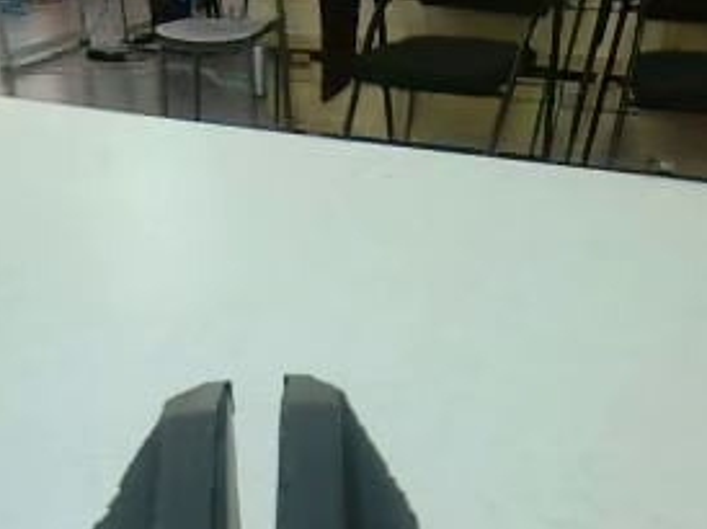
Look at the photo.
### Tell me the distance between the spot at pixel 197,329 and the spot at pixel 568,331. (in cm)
19.3 centimetres

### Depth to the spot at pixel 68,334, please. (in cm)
38.8 centimetres

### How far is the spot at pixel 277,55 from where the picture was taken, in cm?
287.4 centimetres

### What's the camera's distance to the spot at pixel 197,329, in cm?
40.0 centimetres

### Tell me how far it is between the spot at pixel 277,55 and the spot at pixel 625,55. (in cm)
112.0 centimetres

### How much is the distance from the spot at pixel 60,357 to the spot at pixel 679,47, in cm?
245.4 centimetres

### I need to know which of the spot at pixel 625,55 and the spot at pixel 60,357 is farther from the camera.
The spot at pixel 625,55

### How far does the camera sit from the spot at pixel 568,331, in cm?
41.4 centimetres

